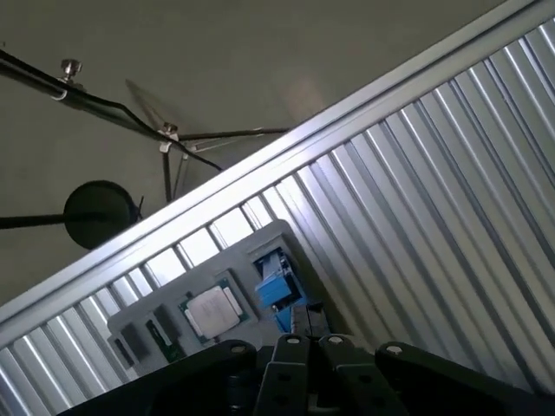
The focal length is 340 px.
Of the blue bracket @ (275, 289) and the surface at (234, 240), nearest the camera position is the blue bracket @ (275, 289).
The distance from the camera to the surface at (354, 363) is 9 centimeters.
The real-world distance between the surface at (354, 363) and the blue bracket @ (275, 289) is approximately 9 centimeters.
